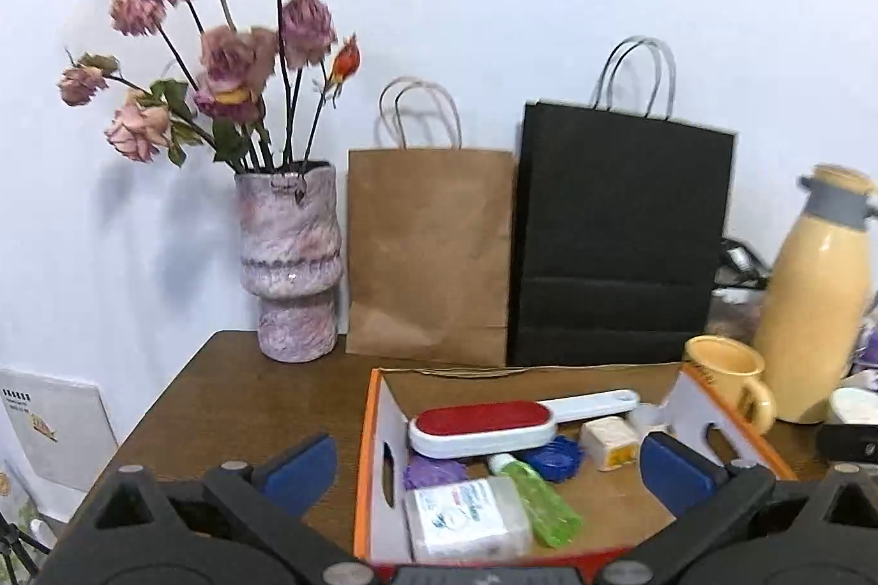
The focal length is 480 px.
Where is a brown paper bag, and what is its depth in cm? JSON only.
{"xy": [430, 216], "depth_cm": 55.6}
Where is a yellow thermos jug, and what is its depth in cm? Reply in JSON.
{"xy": [817, 303], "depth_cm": 45.0}
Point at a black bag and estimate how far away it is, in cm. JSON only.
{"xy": [621, 199], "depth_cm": 51.5}
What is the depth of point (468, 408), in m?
0.428
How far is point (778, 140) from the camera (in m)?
0.591
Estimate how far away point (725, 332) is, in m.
0.587
